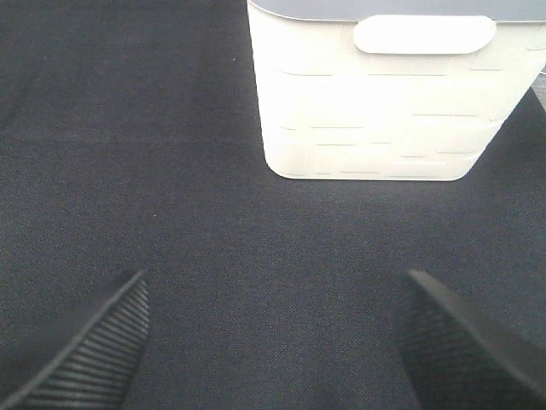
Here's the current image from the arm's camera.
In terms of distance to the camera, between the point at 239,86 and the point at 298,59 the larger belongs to the point at 239,86.
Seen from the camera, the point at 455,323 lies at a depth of 88 millimetres.
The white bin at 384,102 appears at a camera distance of 328 millimetres.
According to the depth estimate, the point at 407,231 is 380 millimetres from the camera.
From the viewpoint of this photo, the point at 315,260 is 363 millimetres away.
